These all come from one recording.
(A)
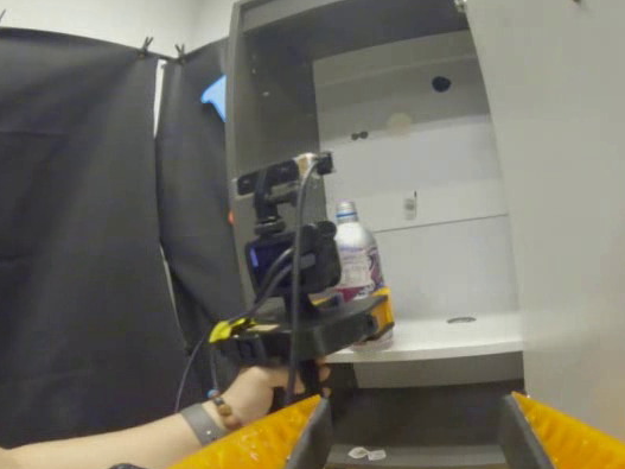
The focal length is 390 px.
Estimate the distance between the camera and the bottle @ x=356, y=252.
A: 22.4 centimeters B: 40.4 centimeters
B
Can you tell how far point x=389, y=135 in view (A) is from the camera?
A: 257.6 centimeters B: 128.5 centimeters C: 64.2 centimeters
C
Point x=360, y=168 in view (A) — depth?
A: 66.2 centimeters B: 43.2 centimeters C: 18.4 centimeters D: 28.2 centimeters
A
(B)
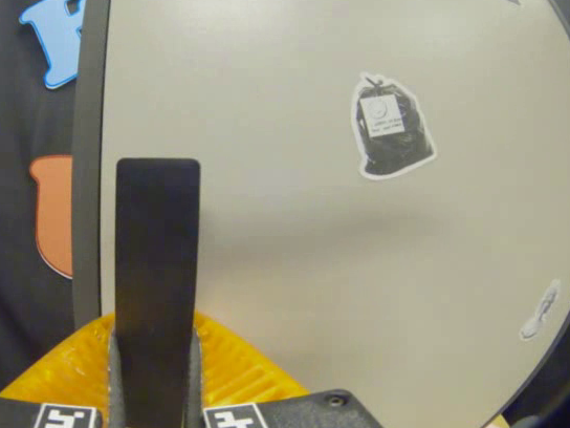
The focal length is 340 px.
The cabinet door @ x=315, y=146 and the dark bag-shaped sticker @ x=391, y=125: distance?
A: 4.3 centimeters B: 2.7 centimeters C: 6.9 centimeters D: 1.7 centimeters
A
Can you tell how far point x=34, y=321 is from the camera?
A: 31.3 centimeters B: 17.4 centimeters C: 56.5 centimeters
C
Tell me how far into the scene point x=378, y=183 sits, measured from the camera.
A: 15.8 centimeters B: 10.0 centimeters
A
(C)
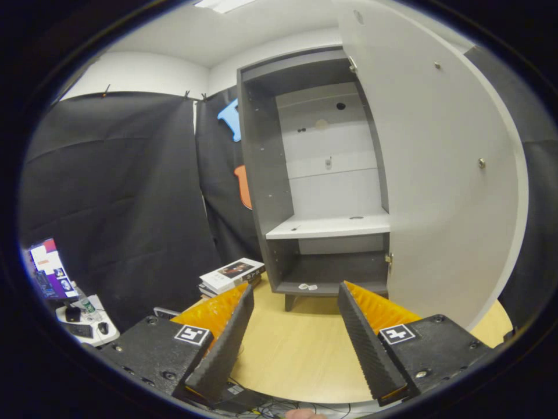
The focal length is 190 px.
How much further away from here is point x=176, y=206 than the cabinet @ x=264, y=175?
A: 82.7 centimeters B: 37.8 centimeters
B
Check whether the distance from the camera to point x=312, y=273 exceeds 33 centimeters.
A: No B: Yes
B
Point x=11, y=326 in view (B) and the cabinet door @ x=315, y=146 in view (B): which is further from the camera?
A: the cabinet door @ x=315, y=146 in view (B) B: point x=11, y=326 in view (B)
B
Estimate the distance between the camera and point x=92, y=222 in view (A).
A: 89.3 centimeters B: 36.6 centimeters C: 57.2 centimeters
A
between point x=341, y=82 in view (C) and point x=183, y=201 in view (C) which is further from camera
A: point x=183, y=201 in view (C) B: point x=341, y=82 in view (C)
A
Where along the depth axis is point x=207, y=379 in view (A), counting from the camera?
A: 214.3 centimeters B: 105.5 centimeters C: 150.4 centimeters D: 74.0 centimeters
B
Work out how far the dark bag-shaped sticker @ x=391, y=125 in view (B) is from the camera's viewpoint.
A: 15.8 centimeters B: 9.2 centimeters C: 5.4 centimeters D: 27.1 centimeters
A
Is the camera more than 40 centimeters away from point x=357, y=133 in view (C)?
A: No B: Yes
B
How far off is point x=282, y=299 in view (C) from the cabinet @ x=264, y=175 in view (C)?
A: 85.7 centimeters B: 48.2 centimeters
B
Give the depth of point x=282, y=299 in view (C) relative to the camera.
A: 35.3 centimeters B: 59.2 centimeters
B
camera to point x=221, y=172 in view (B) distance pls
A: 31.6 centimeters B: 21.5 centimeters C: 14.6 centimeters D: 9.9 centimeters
C
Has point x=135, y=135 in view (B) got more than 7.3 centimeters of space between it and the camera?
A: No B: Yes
B
